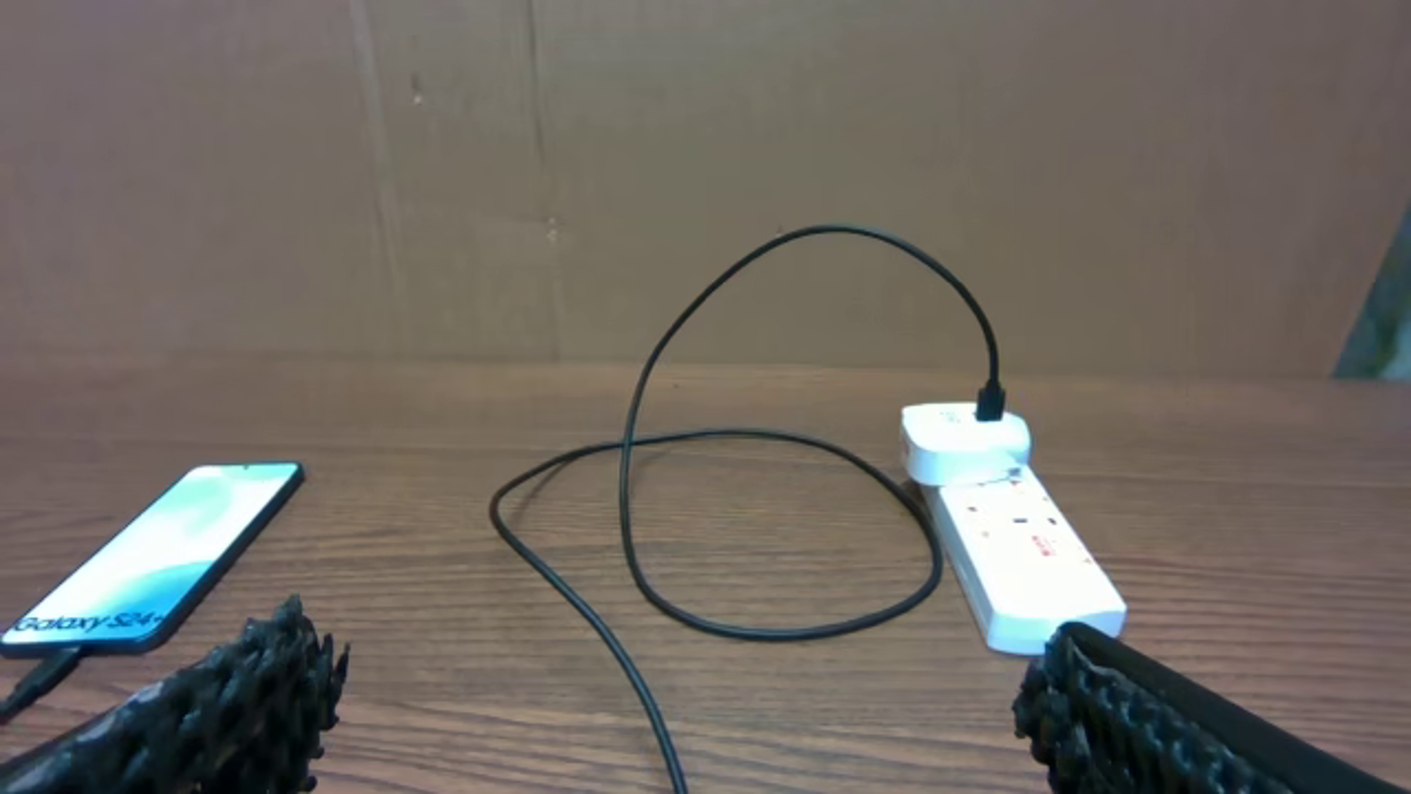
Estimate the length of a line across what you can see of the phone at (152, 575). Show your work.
True size ≈ 15.4 cm
Edges: (71, 647), (284, 461)
Apparent size = √((284 − 71)² + (647 − 461)²) = 283 px
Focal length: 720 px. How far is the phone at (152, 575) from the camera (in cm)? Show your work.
Depth = focal length × true size / apparent size = 720 × 15.4 / 283 = 39.2 cm
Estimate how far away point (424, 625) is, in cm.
35.5
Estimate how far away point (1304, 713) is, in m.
0.29
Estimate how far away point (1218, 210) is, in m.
0.55
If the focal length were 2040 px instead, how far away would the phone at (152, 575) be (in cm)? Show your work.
Depth = focal length × true size / apparent size = 2040 × 15.4 / 283 = 111.0 cm
